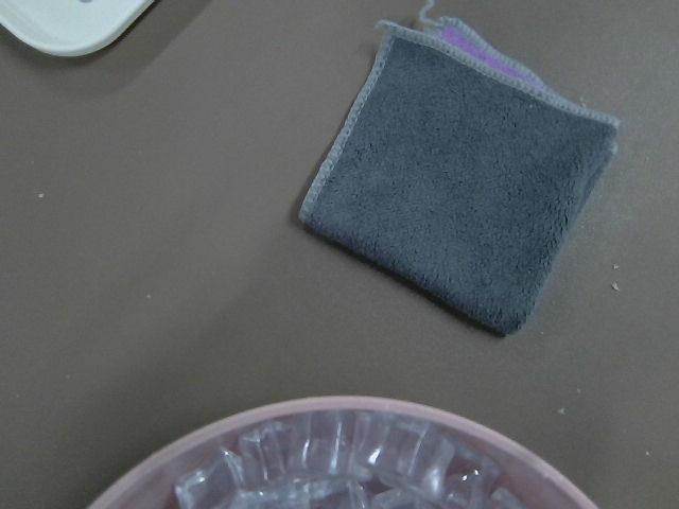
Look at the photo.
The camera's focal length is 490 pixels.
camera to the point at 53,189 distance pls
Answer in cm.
24.5 centimeters
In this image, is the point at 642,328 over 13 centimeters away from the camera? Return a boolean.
true
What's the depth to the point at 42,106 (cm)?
25.0 centimeters
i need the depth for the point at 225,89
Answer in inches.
10.1 inches
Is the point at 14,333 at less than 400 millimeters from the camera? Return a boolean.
true
